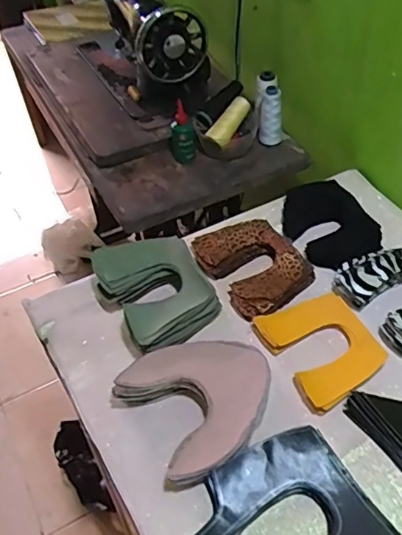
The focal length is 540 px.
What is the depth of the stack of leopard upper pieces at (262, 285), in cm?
81.6
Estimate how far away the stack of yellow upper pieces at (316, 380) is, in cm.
71.8
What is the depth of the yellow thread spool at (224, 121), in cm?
101.2
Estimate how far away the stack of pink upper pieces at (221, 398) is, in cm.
65.5
